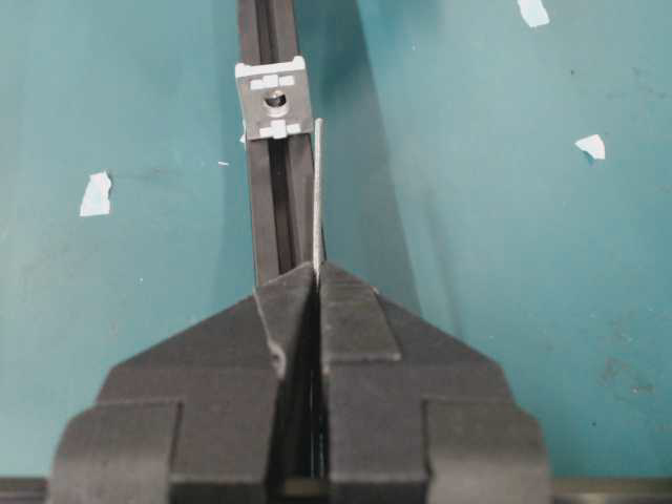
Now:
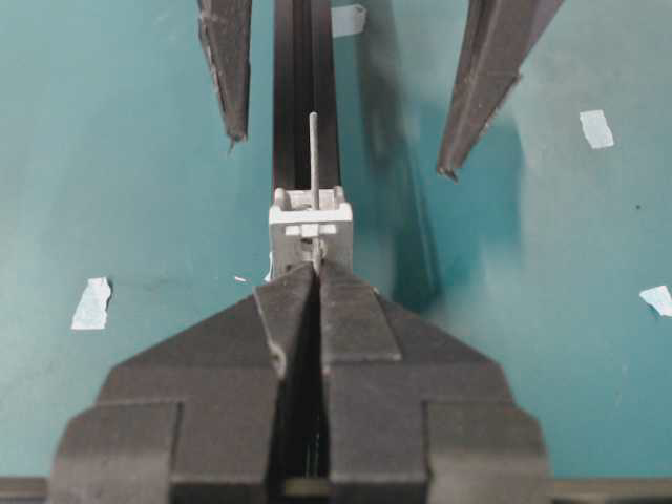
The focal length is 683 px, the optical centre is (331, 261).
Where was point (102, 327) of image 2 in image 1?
[107, 212]
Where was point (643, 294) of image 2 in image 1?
[578, 143]
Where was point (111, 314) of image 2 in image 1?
[114, 201]
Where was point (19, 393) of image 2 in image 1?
[41, 271]
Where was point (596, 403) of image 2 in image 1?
[541, 234]
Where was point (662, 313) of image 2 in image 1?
[595, 157]
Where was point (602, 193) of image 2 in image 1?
[539, 64]
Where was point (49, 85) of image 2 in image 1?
[36, 17]
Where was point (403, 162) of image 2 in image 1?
[361, 53]
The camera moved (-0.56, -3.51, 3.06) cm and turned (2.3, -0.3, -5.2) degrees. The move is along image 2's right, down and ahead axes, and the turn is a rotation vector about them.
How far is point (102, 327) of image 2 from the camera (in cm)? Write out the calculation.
In image 1: (107, 212)
Lens distortion: small
Without the rotation = (107, 212) rotated by (-2.3, 0.3, 5.2) degrees = (116, 220)
Shift in y = 220 - 327 = -107 px
Pixels from centre = 220 - 261 = -41 px
Depth = (focal length * move down - pixels from centre * move ahead) / shift = (683 * (-3.51) - (-41) * 3.06) / (-107) = (-2397.33 - (-125.46)) / (-107) = -2271.87 / (-107) = 21.2 cm
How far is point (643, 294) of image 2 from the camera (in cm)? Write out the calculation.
In image 1: (578, 143)
Lens distortion: small
Without the rotation = (578, 143) rotated by (-2.3, 0.3, 5.2) degrees = (589, 194)
Shift in y = 194 - 294 = -100 px
Pixels from centre = 194 - 261 = -67 px
Depth = (focal length * move down - pixels from centre * move ahead) / shift = (683 * (-3.51) - (-67) * 3.06) / (-100) = (-2397.33 - (-205.02)) / (-100) = -2192.31 / (-100) = 21.9 cm
